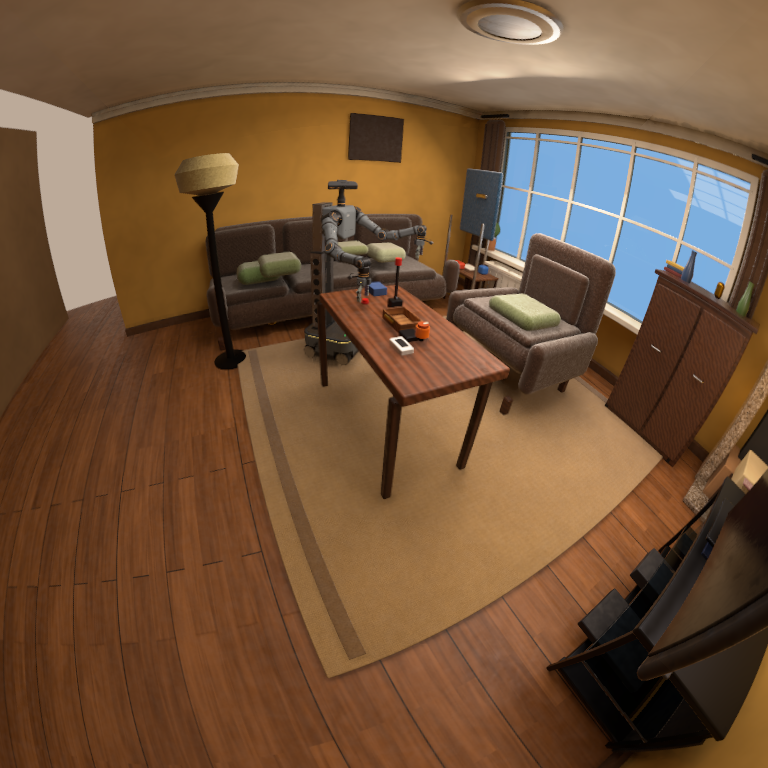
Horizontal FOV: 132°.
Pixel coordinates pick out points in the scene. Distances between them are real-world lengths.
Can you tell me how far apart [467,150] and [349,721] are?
5.597m

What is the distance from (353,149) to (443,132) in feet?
4.297

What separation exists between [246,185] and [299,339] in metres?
1.873

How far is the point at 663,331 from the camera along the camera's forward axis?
6.223 feet

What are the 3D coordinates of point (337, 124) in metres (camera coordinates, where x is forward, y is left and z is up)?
(2.960, 0.529, 2.953)

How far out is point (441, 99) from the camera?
10.014 feet

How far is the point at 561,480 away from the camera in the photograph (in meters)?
1.910

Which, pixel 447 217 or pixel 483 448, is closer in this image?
pixel 483 448

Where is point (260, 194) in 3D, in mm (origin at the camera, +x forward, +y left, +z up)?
(3111, 1373, 2106)

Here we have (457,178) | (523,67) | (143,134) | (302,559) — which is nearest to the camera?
(302,559)

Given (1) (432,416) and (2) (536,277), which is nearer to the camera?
(1) (432,416)

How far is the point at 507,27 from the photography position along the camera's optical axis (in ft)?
3.192

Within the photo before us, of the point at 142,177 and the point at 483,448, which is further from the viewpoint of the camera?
the point at 142,177

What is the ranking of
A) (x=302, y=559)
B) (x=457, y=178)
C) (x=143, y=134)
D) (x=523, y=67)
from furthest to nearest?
(x=457, y=178), (x=143, y=134), (x=523, y=67), (x=302, y=559)

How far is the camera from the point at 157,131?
215.1 centimetres

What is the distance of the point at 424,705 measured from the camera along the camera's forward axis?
2.974 ft

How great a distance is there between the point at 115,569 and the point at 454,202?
17.280ft

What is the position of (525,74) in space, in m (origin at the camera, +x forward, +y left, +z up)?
(1.711, -1.165, 2.548)

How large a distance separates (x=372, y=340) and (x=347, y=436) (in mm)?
776

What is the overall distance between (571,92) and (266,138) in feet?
10.096

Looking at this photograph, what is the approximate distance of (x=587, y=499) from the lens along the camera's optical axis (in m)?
1.775

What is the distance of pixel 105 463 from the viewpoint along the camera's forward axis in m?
1.735

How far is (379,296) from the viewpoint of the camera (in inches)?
85.37
